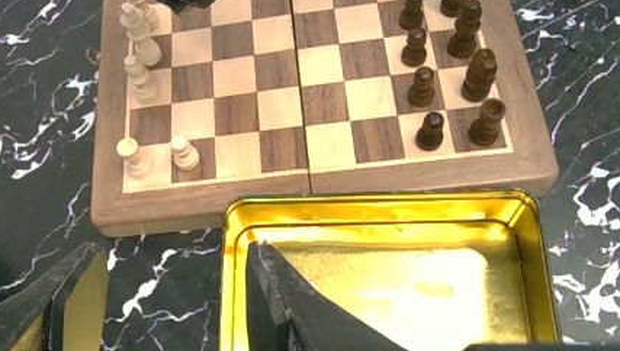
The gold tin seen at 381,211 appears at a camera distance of 38.0 cm.
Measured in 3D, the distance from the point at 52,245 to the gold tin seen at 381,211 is 22.2 cm.
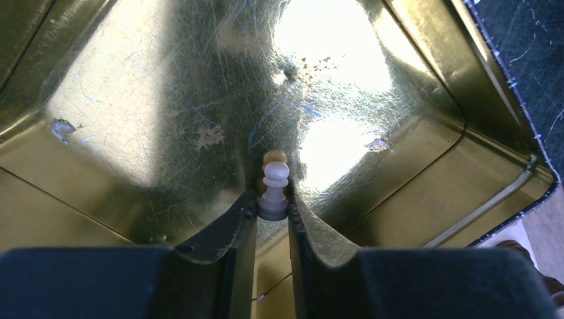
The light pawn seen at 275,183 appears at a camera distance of 13.4 cm.
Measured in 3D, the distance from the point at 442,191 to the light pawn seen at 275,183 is 7.9 cm.
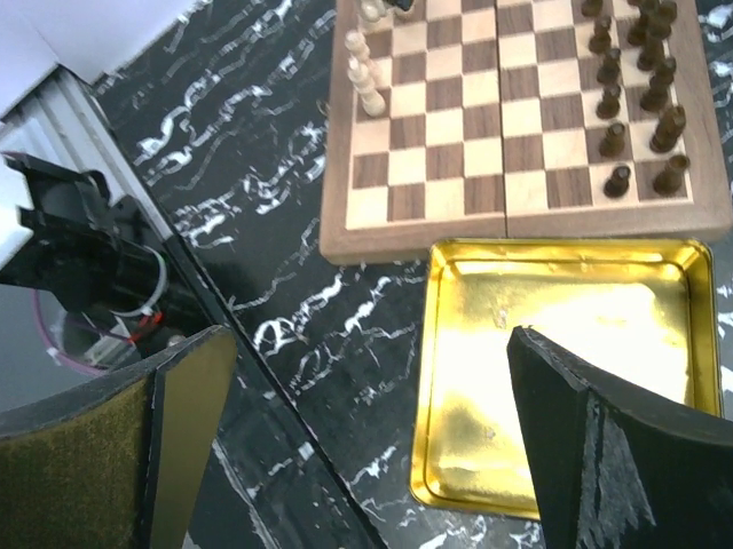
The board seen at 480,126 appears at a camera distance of 37.7 cm.
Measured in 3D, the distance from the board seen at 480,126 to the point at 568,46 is 9.2 cm.
